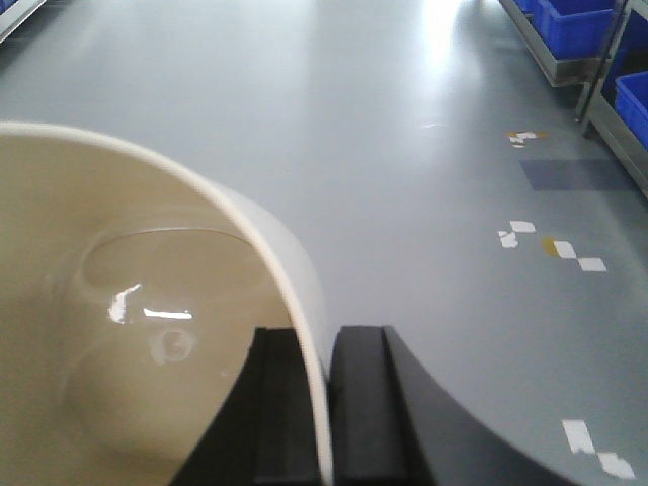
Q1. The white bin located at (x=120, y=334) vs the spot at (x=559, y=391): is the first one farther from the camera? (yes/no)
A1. No

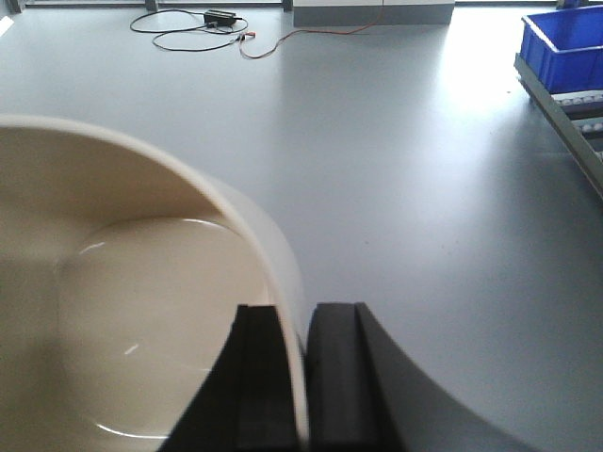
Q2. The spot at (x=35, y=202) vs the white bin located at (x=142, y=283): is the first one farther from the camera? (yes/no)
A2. No

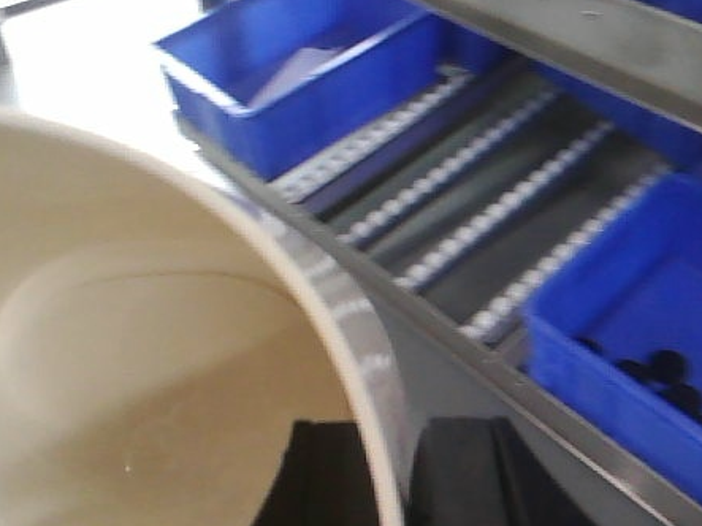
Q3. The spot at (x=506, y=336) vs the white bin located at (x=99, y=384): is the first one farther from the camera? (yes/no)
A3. Yes

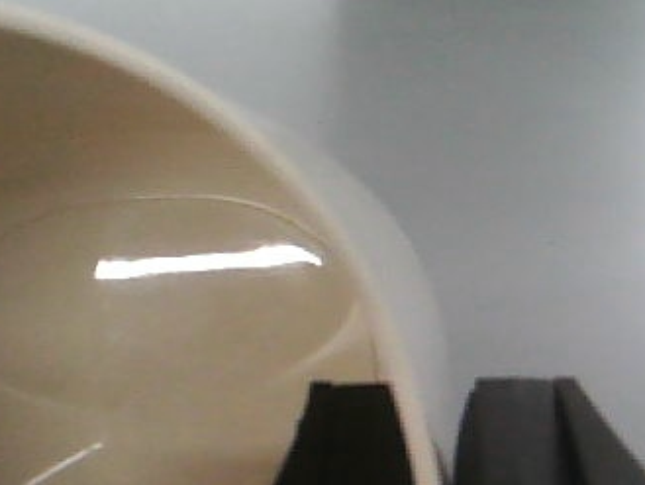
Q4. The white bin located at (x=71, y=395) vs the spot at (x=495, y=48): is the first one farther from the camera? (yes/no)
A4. No

